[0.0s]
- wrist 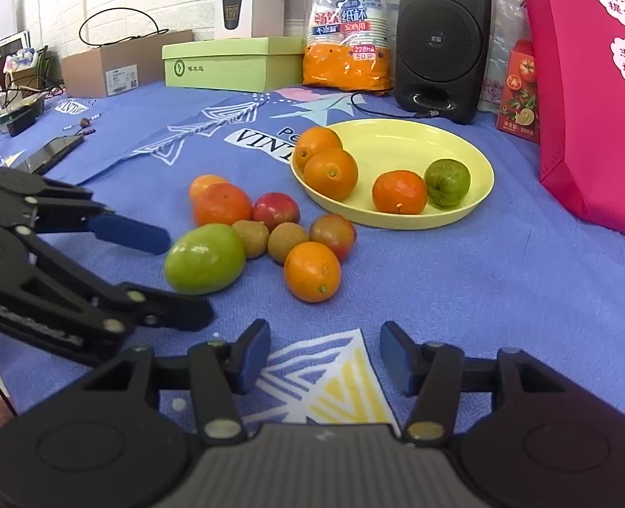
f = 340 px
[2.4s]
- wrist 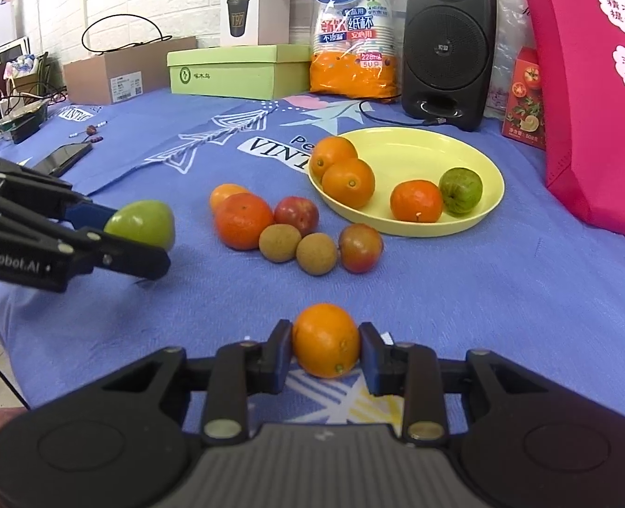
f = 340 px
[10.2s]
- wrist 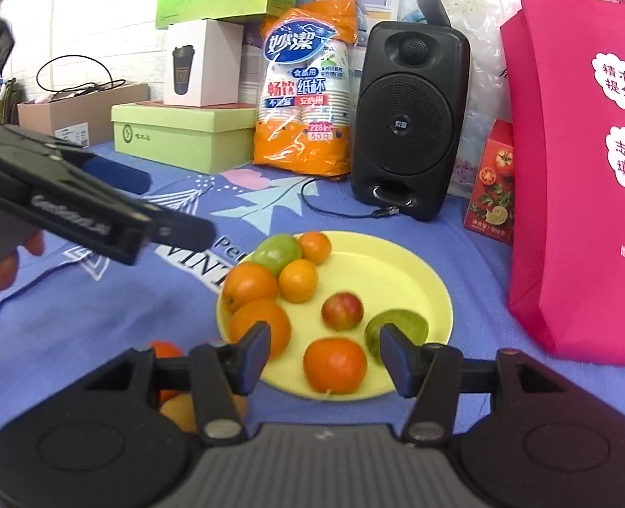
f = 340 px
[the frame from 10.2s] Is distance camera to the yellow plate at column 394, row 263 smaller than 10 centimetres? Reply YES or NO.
NO
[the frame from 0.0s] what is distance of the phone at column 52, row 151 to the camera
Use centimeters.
Its depth is about 37.1 centimetres.
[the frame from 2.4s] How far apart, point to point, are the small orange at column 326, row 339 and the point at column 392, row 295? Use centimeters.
9.2 centimetres or so.
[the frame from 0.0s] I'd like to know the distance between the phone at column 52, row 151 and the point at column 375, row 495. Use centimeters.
53.0 centimetres
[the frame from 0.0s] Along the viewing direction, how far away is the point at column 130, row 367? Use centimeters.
7.9 centimetres or so.
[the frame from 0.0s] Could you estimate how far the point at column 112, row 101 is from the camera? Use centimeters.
Estimated at 56.8 centimetres.
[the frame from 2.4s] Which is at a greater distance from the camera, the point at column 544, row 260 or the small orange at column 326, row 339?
The point at column 544, row 260, it's more distant.
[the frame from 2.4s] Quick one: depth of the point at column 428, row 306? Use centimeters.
19.6 centimetres.
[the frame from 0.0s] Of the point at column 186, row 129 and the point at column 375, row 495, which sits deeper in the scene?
It's the point at column 186, row 129.
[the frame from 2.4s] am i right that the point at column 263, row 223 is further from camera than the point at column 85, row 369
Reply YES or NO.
YES
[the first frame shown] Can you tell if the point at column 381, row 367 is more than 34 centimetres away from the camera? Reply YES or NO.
NO
